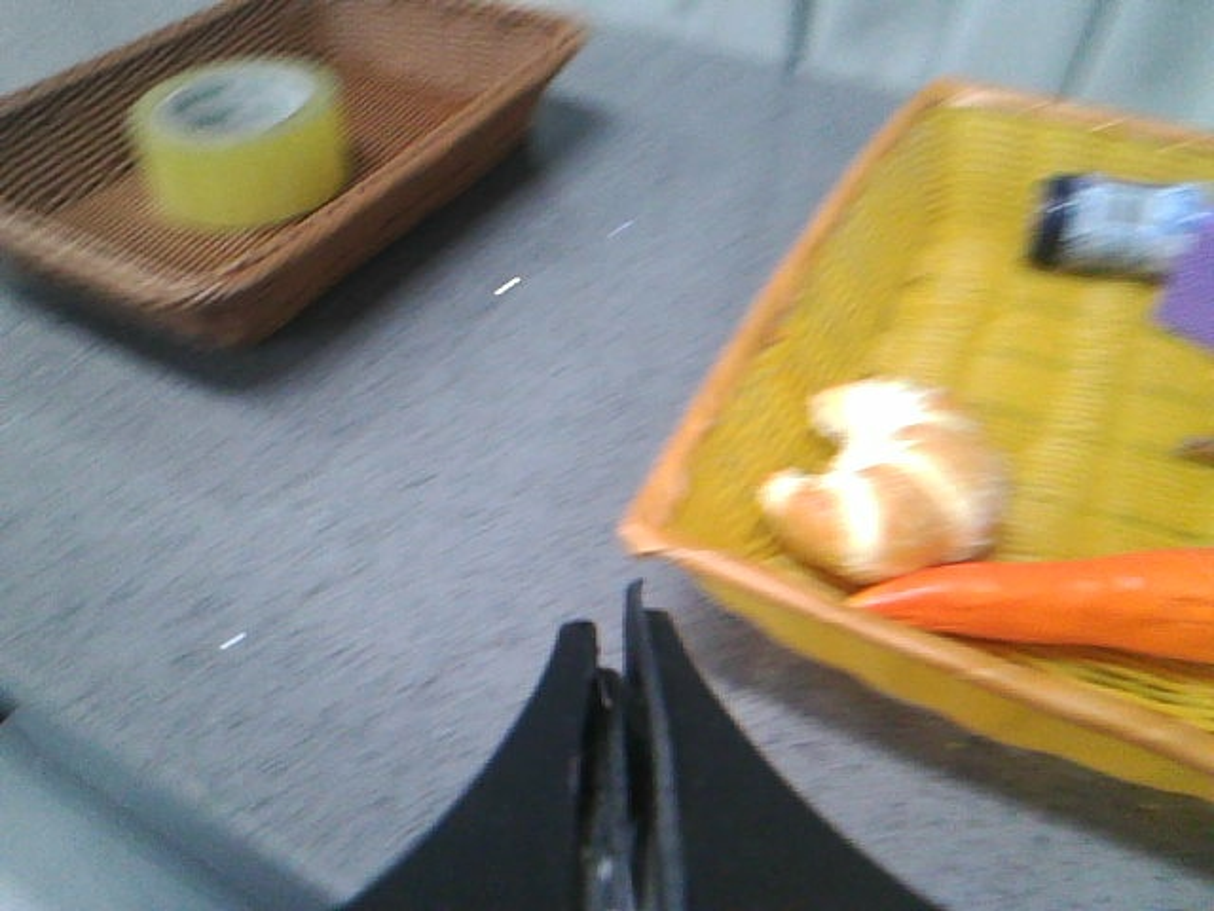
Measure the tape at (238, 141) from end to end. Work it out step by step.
Actual size ~ 11.1 cm
Endpoints: (140, 158), (344, 128)
Size in the image = sqrt((344 - 140)**2 + (158 - 128)**2) = 206 px
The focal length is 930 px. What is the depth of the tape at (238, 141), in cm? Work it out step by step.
Distance from the camera = focal length * actual size / size in the image = 930 * 11.1 / 206 = 50.1 cm
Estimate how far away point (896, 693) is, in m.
0.31
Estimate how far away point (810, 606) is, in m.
0.28
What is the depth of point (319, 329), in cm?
49.1
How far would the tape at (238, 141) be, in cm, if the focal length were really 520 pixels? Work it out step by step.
Distance from the camera = focal length * actual size / size in the image = 520 * 11.1 / 206 = 28.0 cm
